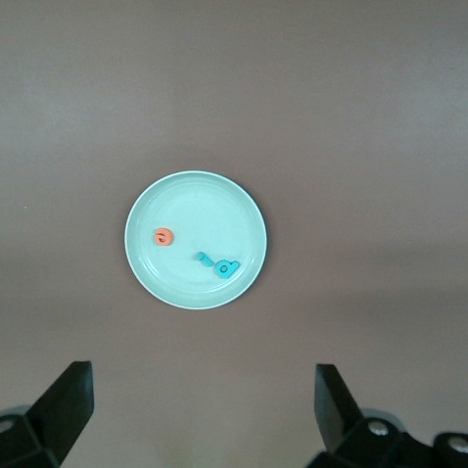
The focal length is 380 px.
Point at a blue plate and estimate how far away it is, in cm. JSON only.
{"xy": [213, 220], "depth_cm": 54.3}
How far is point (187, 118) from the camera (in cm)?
52.4
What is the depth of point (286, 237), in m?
0.551
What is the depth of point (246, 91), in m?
0.515
